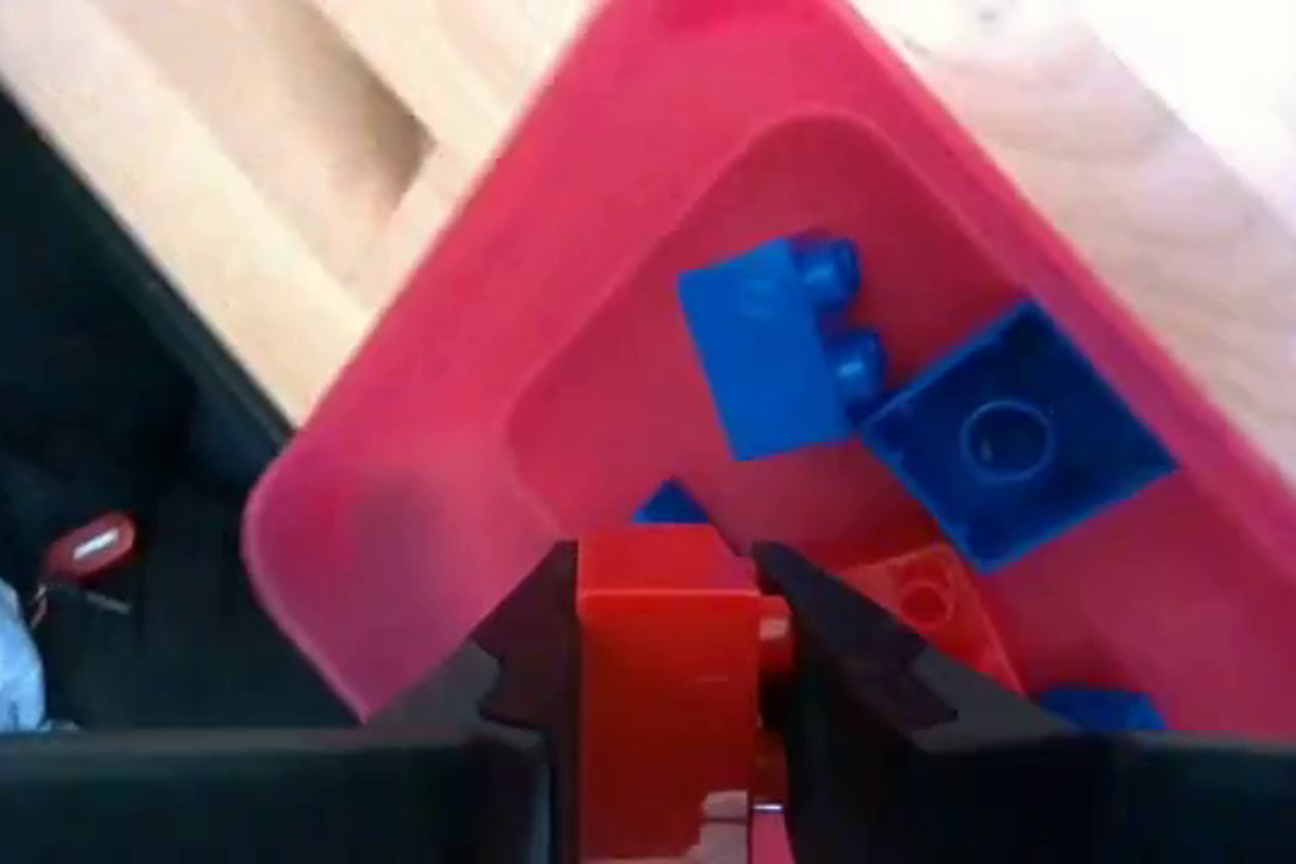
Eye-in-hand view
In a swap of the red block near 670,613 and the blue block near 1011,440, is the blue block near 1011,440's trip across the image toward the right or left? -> Left.
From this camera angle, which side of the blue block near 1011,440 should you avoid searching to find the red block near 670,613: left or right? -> Right.
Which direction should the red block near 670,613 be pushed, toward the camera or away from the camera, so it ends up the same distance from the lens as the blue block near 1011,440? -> Away from the camera.
